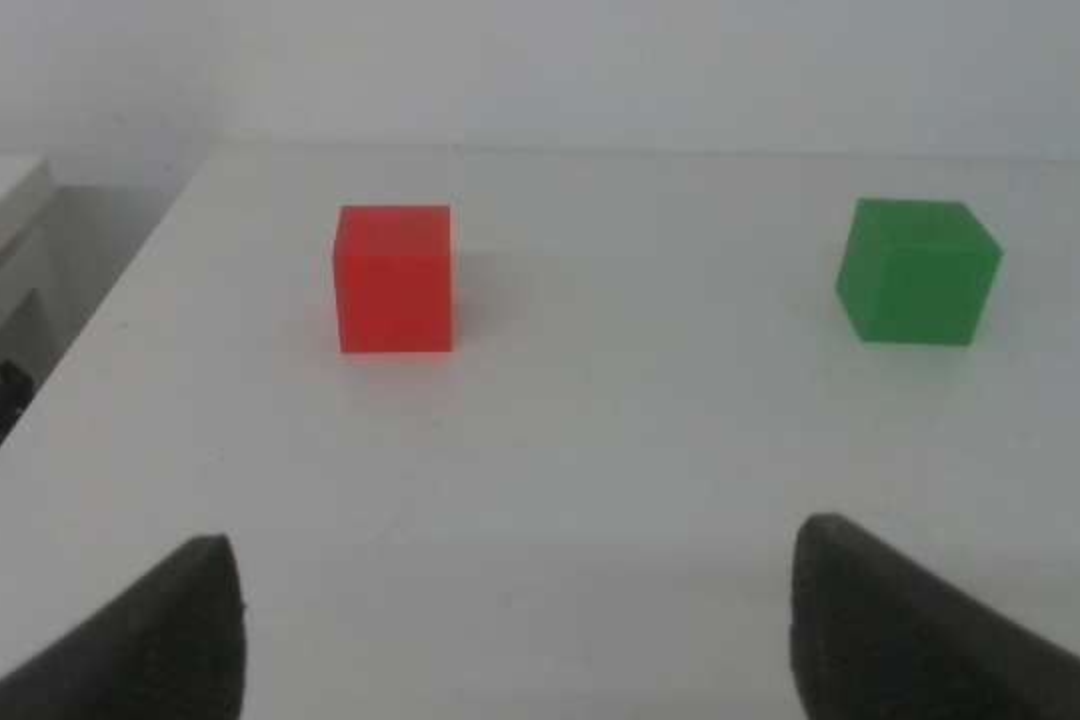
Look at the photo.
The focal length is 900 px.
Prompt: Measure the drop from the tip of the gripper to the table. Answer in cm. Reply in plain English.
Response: The fingertips are 14.2 cm off the table.

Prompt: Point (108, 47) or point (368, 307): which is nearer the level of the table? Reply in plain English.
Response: The one that's lower is point (368, 307).

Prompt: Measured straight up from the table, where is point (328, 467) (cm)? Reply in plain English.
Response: Relative to the table, the height of point (328, 467) is 0.0 cm.

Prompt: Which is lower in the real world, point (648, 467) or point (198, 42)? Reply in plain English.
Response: The one that's lower is point (648, 467).

